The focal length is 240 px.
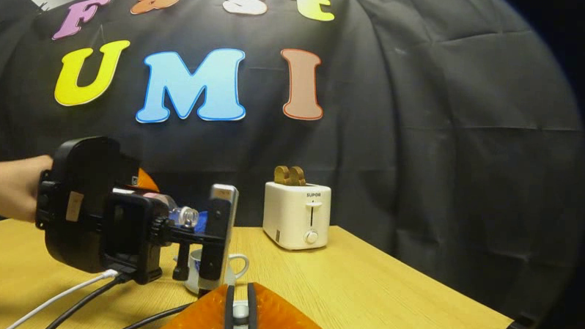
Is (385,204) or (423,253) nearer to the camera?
(423,253)

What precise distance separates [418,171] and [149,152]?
86.2 centimetres

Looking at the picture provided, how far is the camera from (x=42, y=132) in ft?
1.499

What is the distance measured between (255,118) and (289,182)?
280 millimetres

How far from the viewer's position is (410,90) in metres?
0.746

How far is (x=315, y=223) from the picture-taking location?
527mm

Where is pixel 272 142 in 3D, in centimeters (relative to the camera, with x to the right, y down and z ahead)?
(-6.4, -8.1, 75.7)

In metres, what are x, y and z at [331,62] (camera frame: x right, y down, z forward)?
(0.176, -0.455, 0.848)

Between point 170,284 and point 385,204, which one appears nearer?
point 170,284

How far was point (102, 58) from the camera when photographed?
0.565m

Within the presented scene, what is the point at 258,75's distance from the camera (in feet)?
2.447

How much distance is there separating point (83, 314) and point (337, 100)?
95.1 centimetres

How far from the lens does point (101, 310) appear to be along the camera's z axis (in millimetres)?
167

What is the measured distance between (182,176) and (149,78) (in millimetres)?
404

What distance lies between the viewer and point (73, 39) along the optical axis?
19.75 inches

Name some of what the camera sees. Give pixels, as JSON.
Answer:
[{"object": "teapot lid", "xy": [240, 325]}]

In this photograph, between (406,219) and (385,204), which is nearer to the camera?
(406,219)

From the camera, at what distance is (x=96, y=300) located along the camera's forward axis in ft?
0.604
